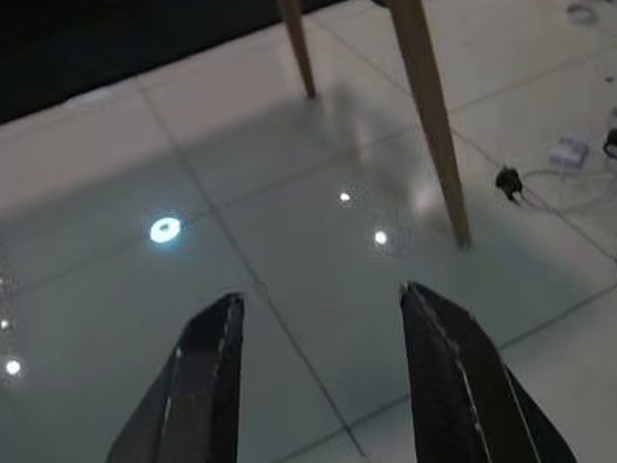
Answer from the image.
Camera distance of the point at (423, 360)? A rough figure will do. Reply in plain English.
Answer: About 4 inches from the camera.
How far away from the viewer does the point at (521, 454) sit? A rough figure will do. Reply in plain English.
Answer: I'd estimate 3 inches.
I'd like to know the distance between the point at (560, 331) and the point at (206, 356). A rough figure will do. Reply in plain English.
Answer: Approximately 38 inches.
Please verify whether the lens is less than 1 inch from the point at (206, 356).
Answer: Nope
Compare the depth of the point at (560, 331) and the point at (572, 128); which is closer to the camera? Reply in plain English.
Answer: The point at (560, 331) is nearer.
